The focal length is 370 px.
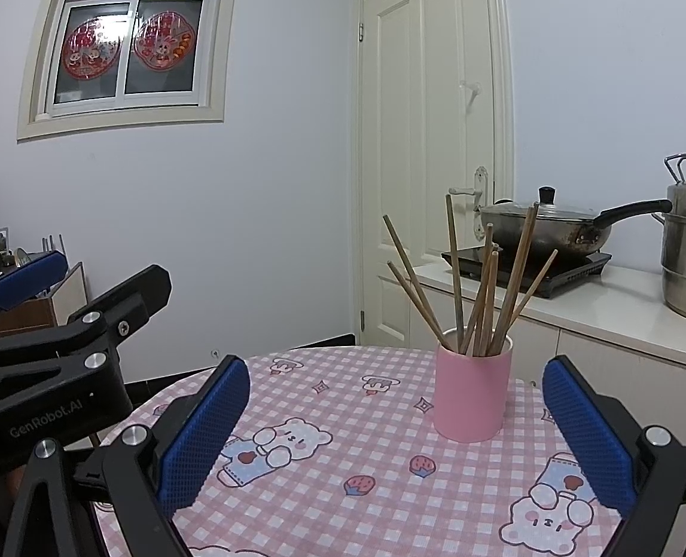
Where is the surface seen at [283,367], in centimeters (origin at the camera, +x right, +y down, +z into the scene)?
(-9.3, 13.5, 55.0)

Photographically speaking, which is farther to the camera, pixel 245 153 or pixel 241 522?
pixel 245 153

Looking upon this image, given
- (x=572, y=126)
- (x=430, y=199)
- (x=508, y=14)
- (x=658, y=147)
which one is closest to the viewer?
(x=658, y=147)

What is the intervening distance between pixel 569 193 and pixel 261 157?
1.331 m

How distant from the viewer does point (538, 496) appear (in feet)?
0.849

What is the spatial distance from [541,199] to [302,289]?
1.358 meters

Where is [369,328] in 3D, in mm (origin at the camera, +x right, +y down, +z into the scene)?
(141, 267, 1965)

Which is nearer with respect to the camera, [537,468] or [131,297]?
[131,297]

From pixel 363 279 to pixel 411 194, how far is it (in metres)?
0.581

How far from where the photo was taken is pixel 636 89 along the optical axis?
2.079ft

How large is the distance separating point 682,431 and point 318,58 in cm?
200.1

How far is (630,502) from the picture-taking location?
5.1 cm

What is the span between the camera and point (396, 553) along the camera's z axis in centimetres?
22.9

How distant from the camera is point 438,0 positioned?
1.153 m

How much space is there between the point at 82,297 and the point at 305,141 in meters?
1.266

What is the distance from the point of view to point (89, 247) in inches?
53.73

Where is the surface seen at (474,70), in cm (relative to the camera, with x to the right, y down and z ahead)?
(44.4, -73.0, 109.0)

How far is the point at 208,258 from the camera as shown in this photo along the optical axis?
164.7cm

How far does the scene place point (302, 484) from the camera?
31.3 centimetres

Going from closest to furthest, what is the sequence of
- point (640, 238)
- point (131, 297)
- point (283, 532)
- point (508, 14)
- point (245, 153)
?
point (131, 297) < point (283, 532) < point (640, 238) < point (508, 14) < point (245, 153)

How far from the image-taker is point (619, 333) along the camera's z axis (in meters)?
0.416

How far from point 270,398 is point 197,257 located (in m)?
1.312

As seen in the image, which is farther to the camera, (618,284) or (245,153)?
(245,153)
